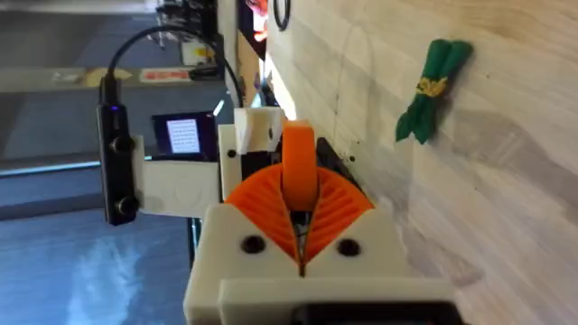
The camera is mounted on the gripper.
Q1. Could you check which is nearer to the camera, the vegetable near [432, 88] or the spot at [58, 113]? Reply in plain English.
A1. The nearer one is the vegetable near [432, 88].

Q2. Say which is nearer to the lens: the spot at [460, 35] or the spot at [142, 51]. Reply in plain English.
A2. the spot at [460, 35]

Q3. How far does the spot at [53, 13] lie from the point of view of this shot? Reply in plain English.
A3. 5.36 m from the camera.

Q4. Of the spot at [441, 158] and the spot at [322, 195], which has the smaller depth? Reply in plain English.
A4. Closer: the spot at [322, 195]

